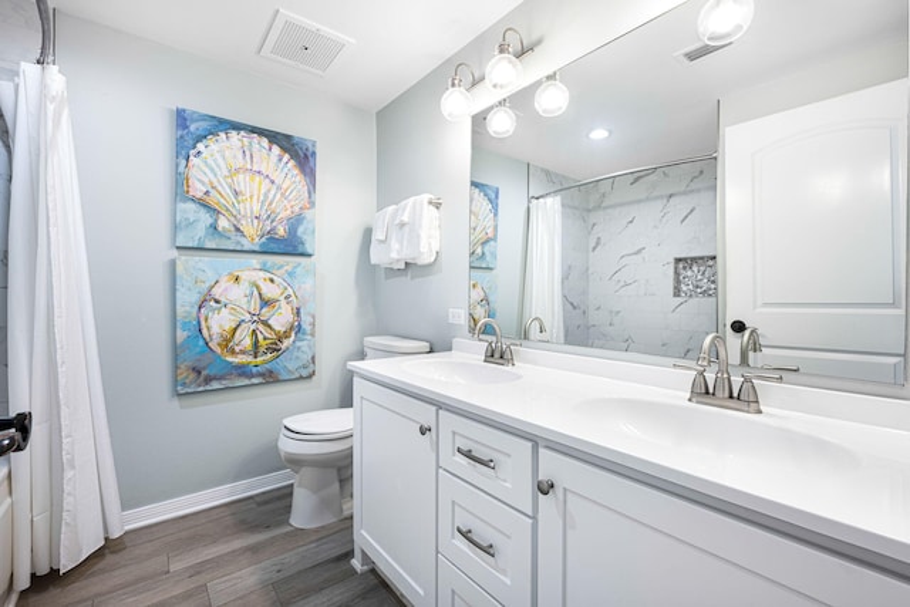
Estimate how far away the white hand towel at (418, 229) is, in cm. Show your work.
Opposite edges: (417, 195), (417, 265)
Actual span ≈ 37.4 cm
Span in pixels = 265 − 195 = 70 px
Focal length ≈ 380 px
Depth = focal length × actual span ÷ span in pixels = 380 × 37.4 ÷ 70 = 203.0 cm
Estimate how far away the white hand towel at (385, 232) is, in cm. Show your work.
Opposite edges: (385, 207), (393, 269)
Actual span ≈ 37.0 cm
Span in pixels = √((393 − 385)² + (269 − 207)²) = 63 px
Depth = focal length × actual span ÷ span in pixels = 380 × 37.0 ÷ 63 = 223.2 cm
